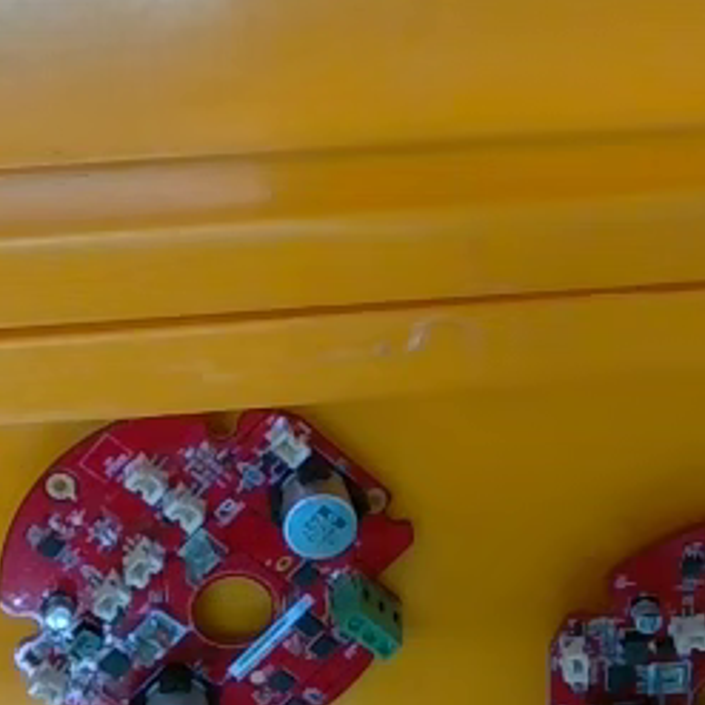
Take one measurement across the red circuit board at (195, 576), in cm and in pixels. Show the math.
Real size ≈ 8.6 cm
Edges: (1, 576), (378, 576)
Size in pixels = 378 - 1 = 377 px
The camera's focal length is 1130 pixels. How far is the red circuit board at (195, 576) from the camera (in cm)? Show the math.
Distance = focal length · real size / size in pixels = 1130 · 8.6 / 377 = 25.8 cm
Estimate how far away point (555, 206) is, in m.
0.180
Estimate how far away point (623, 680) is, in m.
0.274
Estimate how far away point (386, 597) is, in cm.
26.8
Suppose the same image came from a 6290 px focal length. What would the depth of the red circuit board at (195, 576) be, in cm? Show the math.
Distance = focal length · real size / size in pixels = 6290 · 8.6 / 377 = 143.5 cm
